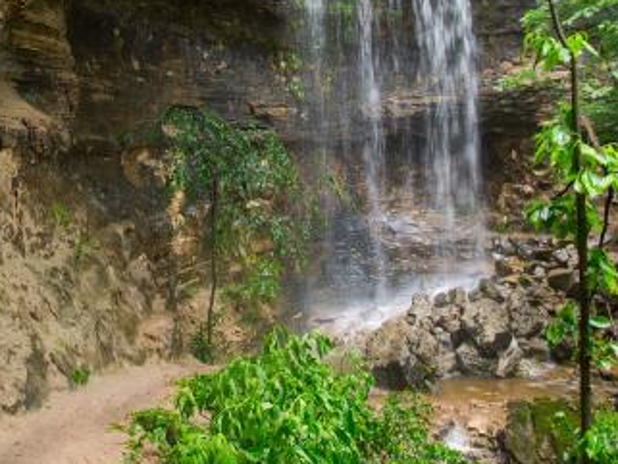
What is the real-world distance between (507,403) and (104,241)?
4970 mm

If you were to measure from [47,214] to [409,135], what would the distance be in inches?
349

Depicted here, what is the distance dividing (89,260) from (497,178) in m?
9.57

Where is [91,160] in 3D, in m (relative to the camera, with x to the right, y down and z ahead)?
(-2.79, -0.91, 8.28)

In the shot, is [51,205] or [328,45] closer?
[51,205]

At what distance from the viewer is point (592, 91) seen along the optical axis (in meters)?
8.25

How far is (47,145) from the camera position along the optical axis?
7120mm

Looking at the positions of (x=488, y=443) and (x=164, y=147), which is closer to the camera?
(x=488, y=443)

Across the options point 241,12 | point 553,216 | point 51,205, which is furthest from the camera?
point 241,12

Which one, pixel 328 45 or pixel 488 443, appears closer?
pixel 488 443

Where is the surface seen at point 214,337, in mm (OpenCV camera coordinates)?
(-1281, 1324, 9031)

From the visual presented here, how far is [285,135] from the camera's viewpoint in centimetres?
1206

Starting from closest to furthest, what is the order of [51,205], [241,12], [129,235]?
1. [51,205]
2. [129,235]
3. [241,12]

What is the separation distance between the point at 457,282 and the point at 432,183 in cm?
202

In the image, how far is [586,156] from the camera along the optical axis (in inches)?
95.7

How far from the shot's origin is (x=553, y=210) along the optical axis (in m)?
2.66

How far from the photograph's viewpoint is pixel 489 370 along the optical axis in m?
9.79

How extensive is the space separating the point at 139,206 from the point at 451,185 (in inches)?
301

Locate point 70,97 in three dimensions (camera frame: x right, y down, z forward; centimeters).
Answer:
(-297, -167, 790)

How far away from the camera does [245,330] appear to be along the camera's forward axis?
985cm

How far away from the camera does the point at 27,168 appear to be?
6757 millimetres

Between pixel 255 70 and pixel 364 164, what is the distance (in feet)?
11.8

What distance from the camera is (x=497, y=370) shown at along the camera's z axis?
9760mm
